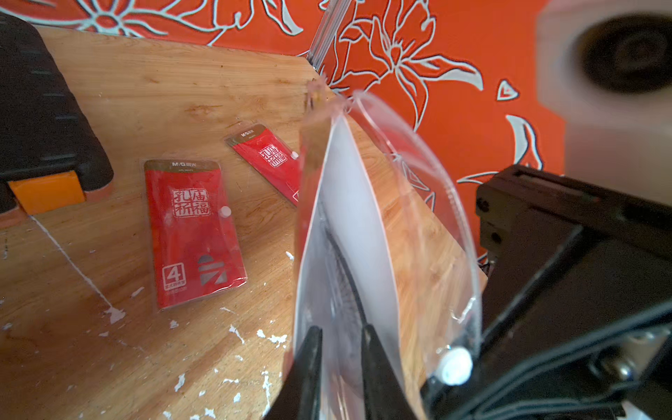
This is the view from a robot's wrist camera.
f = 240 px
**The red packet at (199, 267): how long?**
approx. 16.1 cm

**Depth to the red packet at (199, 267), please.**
approx. 24.1 cm

